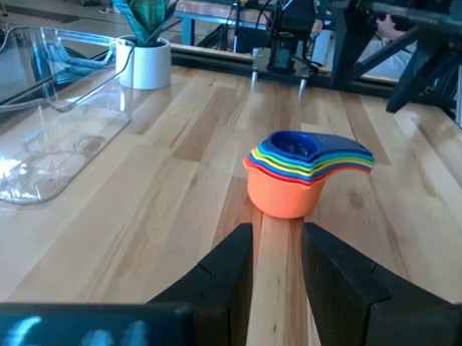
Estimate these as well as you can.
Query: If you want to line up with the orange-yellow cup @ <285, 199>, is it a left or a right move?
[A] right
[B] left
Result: [A]
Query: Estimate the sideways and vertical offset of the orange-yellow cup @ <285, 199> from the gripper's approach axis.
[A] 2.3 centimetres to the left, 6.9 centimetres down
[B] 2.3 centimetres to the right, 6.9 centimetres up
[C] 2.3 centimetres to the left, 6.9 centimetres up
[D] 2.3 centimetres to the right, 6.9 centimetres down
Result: [D]
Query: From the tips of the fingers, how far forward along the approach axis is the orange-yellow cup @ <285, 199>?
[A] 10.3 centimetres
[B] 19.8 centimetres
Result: [B]
